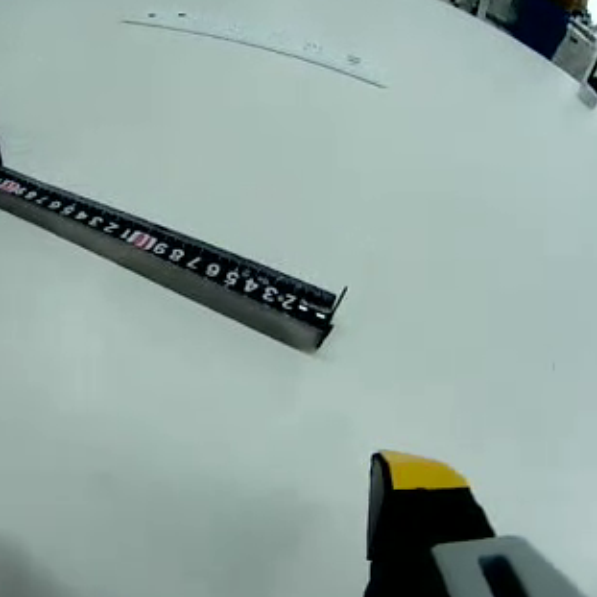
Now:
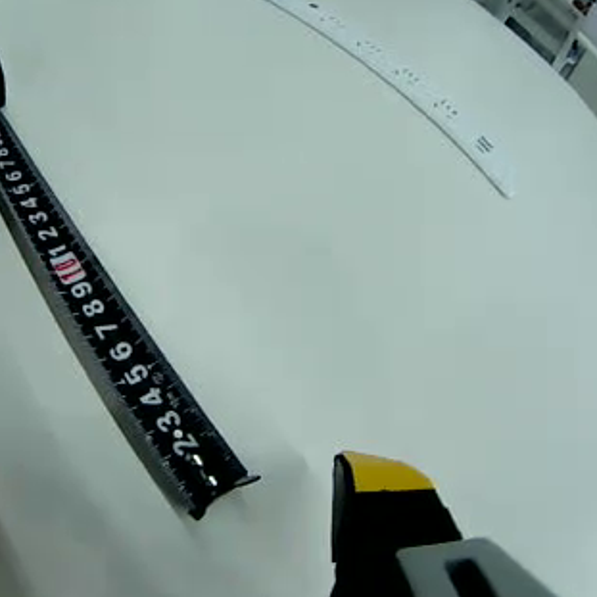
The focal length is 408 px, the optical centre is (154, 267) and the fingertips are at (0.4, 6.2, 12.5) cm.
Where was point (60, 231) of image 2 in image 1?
[118, 222]
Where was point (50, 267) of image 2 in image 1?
[131, 244]
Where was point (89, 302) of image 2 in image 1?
[171, 253]
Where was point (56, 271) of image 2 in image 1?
[136, 244]
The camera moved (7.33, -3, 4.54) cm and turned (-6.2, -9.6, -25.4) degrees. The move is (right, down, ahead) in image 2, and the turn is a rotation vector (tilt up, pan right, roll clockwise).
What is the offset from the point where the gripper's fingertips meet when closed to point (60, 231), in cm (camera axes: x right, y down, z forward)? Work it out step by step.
In image 1: (118, 222)
Lens distortion: small
With the camera's turn undone = (118, 222) rotated by (6.2, 9.6, 25.4) degrees = (217, 181)
Parallax in x = 217 - 60 = 157 px
Pixels from centre = 217 - 154 = 63 px
Depth = (focal length * move right - pixels from centre * move ahead) / parallax = (408 * 7.33 - 63 * 4.54) / 157 = (2990.64 - 286.02) / 157 = 2704.62 / 157 = 17.2 cm
Right of the camera ~ -4.1 cm
Down from the camera ~ -1.6 cm
Offset = (right, down, depth) - fingertips = (-4.1, -1.6, 17.2) - (0.4, 6.2, 12.5) = (-4.5, -7.8, 4.7) cm
Is that point where the fingertips would close? no
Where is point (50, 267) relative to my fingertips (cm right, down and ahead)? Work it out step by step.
In image 1: (131, 244)
Lens distortion: small
With the camera's turn undone = (131, 244) rotated by (6.2, 9.6, 25.4) degrees = (220, 208)
Parallax in x = 220 - 50 = 170 px
Pixels from centre = 220 - 154 = 66 px
Depth = (focal length * move right - pixels from centre * move ahead) / parallax = (408 * 7.33 - 66 * 4.54) / 170 = (2990.64 - 299.64) / 170 = 2691 / 170 = 15.8 cm
Right of the camera = (x - centre x) * depth / focal length = (50 - 154) * 15.8 / 408 = -4.0 cm
Down from the camera = (y - centre y) * depth / focal length = (267 - 267) * 15.8 / 408 = 0.0 cm
Offset = (right, down, depth) - fingertips = (-4.0, 0.0, 15.8) - (0.4, 6.2, 12.5) = (-4.4, -6.2, 3.3) cm
Is that point where the fingertips would close? no
